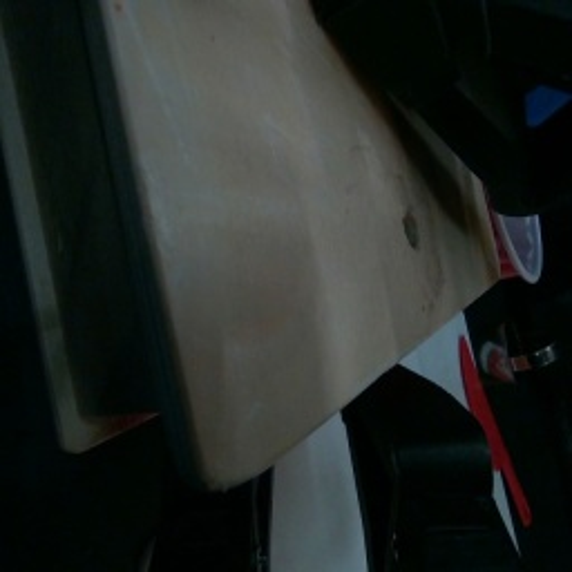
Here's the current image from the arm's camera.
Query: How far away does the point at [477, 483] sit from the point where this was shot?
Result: 7.0 cm
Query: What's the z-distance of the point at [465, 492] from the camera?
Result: 7.0 cm
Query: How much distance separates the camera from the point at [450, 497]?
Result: 7.0 cm
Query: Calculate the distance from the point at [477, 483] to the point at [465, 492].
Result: 0.3 cm
